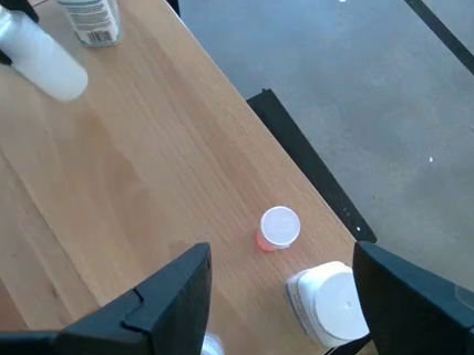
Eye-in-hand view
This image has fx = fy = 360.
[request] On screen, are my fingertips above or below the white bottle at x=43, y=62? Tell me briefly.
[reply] In the shot, the fingertips are below the white bottle at x=43, y=62.
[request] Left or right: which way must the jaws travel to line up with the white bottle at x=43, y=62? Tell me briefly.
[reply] Left, judging by the image.
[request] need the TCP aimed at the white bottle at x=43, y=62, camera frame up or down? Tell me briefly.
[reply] In the picture, up.
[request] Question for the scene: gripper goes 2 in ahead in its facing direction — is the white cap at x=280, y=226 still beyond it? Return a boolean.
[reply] true
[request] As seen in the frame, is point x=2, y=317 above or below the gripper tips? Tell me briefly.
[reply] In the frame, point x=2, y=317 is below the gripper tips.
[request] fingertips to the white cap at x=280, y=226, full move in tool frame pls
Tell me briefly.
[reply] Shift 0.3 in right, 1.9 in down and 4.7 in forward.
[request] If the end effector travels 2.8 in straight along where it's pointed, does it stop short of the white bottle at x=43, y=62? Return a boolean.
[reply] true
